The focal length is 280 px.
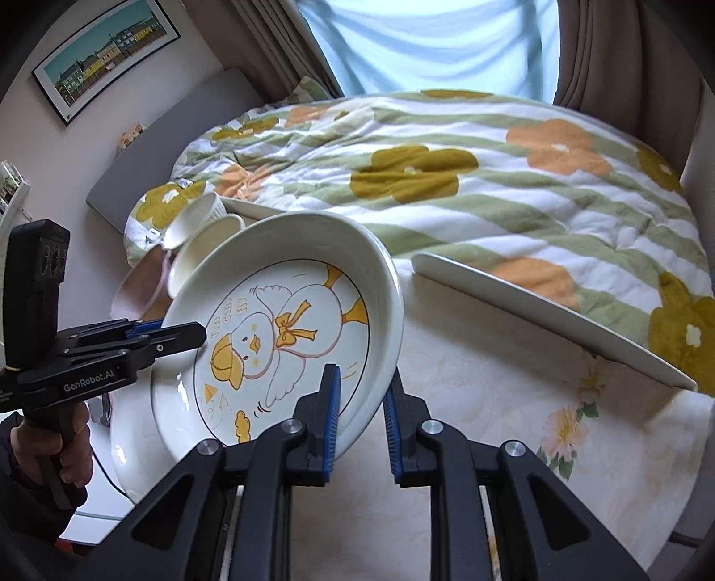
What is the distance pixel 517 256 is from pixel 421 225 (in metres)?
0.183

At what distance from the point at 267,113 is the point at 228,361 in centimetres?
143.4

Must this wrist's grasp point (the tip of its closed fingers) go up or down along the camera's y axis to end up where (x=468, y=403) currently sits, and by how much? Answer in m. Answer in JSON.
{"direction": "down", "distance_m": 0.033}

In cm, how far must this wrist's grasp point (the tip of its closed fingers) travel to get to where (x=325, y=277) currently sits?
6.2

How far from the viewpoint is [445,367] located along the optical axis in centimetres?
19.0

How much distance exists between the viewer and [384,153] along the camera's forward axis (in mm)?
646

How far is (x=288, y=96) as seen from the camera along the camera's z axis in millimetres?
1234

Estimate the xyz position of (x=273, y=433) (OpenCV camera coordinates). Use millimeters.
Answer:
(-25, 38, 72)

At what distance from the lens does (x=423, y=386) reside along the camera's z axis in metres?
0.188

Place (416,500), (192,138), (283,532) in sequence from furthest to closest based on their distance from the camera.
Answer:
(192,138) → (416,500) → (283,532)

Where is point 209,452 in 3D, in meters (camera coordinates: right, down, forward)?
(-0.042, 0.042, 0.061)

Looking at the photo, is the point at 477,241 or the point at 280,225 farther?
the point at 477,241

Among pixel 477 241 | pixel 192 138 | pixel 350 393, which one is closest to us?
pixel 350 393

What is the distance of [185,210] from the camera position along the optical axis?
368mm

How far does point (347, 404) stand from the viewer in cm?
12.0

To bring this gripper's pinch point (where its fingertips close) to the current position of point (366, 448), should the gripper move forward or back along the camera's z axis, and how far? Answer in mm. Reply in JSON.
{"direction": "forward", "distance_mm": 48}

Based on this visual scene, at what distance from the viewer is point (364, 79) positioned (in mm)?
1121

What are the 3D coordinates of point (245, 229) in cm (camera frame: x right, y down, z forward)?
(-8.0, -5.3, 17.7)

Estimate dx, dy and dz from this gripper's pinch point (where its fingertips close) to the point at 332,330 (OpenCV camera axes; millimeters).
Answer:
(-15, -23, 11)

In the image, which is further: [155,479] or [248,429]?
[155,479]

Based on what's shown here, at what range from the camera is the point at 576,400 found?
0.141 m

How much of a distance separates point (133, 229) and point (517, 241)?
119.6cm

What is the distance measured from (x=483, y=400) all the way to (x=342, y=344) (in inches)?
4.39

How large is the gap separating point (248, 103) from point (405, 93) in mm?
1010

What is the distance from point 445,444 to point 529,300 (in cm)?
14.2

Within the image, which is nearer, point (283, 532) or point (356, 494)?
point (283, 532)

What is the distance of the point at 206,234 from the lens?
29.6 cm
